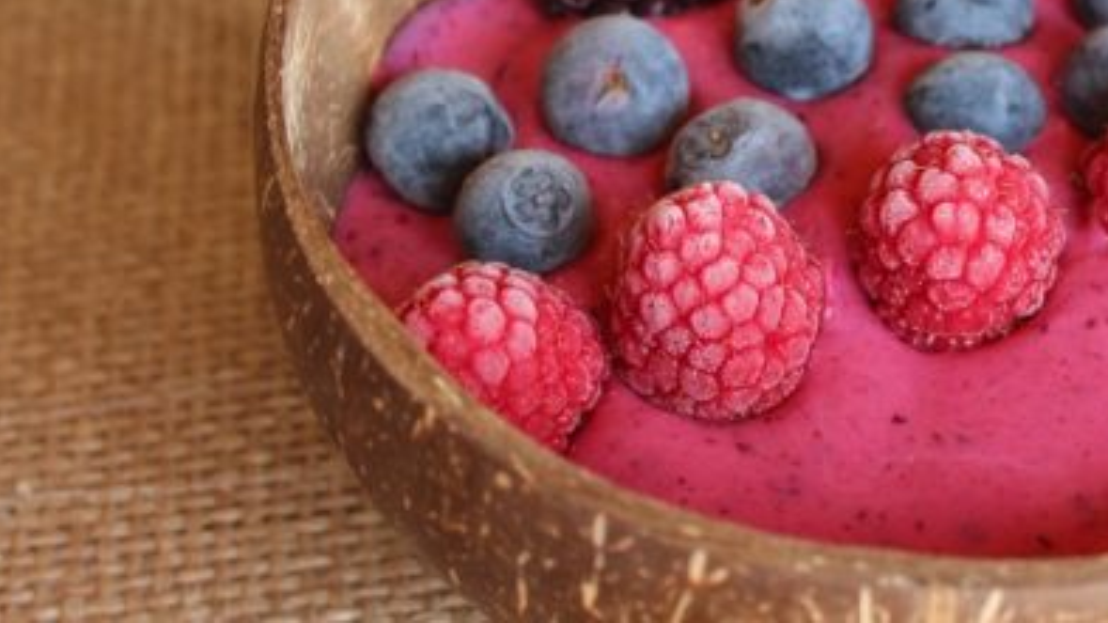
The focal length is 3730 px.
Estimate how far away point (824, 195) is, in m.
0.364
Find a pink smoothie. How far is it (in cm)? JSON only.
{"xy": [1106, 331], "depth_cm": 34.7}
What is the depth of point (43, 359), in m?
0.387
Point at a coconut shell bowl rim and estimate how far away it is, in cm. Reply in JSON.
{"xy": [866, 565], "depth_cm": 30.3}
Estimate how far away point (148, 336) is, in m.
0.391
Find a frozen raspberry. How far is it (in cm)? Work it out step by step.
Pixel: (714, 303)
Edge pixels: (714, 418), (717, 181)
Apparent span = √((717 - 714)² + (418 - 181)²) = 237 px
True span ≈ 2.1 cm
Depth = focal length · true span / apparent span = 3730 · 2.1 / 237 = 33.1 cm
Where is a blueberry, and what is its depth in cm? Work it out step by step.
Pixel: (435, 133)
Edge pixels: (376, 170), (491, 94)
Apparent span = √((491 - 376)² + (170 - 94)²) = 138 px
True span ≈ 1.3 cm
Depth = focal length · true span / apparent span = 3730 · 1.3 / 138 = 35.1 cm
